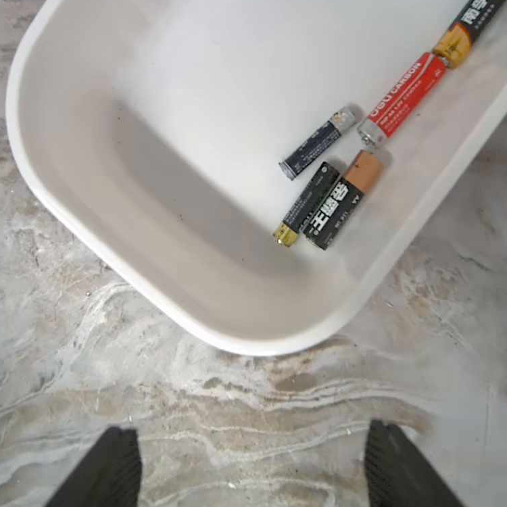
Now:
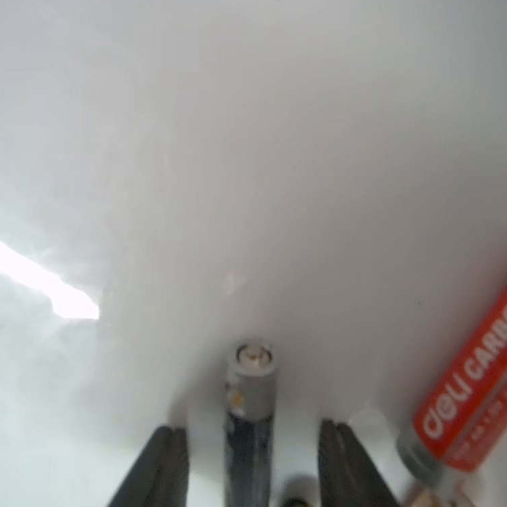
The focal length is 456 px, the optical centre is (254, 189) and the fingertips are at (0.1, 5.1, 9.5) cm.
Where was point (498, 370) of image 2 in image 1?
[402, 89]
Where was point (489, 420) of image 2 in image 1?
[398, 110]
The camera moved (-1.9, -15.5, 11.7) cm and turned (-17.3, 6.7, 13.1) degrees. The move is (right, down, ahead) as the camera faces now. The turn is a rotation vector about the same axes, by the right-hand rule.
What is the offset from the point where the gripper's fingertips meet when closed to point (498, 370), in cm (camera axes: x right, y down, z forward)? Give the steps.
Same point in image 1: (402, 89)
Lens distortion: small
Without the rotation = (402, 89) rotated by (17.3, -6.7, -13.1) degrees = (315, -94)
Shift in y = -94 − 370 = -464 px
Pixels from centre = -94 − 189 = -283 px
Depth = (focal length × move down − pixels from centre × move ahead) ÷ shift = (456 × (-15.5) − (-283) × 11.7) ÷ (-464) = (-7068 − (-3311.1)) ÷ (-464) = -3756.9 ÷ (-464) = 8.1 cm
Right of the camera ≈ 4.4 cm
Down from the camera ≈ 3.0 cm
Offset = (right, down, depth) − fingertips = (4.4, 3.0, 8.1) − (0.1, 5.1, 9.5) = (4.3, -2.1, -1.4) cm
Between the fingers? no
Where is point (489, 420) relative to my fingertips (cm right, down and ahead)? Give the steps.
Same point in image 1: (398, 110)
Lens distortion: small
Without the rotation = (398, 110) rotated by (17.3, -6.7, -13.1) degrees = (314, -68)
Shift in y = -68 − 420 = -488 px
Pixels from centre = -68 − 189 = -257 px
Depth = (focal length × move down − pixels from centre × move ahead) ÷ shift = (456 × (-15.5) − (-257) × 11.7) ÷ (-488) = (-7068 − (-3006.9)) ÷ (-488) = -4061.1 ÷ (-488) = 8.3 cm
Right of the camera ≈ 4.3 cm
Down from the camera ≈ 3.9 cm
Offset = (right, down, depth) − fingertips = (4.3, 3.9, 8.3) − (0.1, 5.1, 9.5) = (4.2, -1.2, -1.2) cm
Between the fingers? maybe
